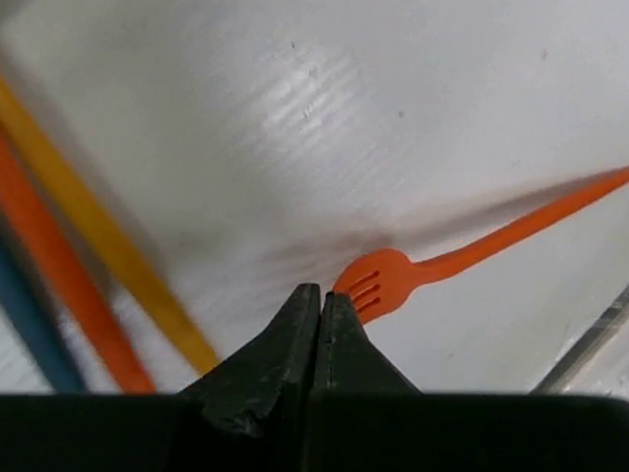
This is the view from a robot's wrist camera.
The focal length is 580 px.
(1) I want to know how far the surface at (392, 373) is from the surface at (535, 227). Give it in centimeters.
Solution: It's about 15.0 cm.
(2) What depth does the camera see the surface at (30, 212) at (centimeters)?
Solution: The depth is 12.8 cm.
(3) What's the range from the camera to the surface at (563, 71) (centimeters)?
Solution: The camera is 20.2 cm from the surface at (563, 71).
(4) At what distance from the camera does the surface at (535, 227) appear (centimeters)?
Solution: 21.9 cm, roughly.
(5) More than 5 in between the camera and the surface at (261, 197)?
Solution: Yep
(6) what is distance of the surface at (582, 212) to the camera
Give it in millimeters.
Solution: Maybe 234 mm.
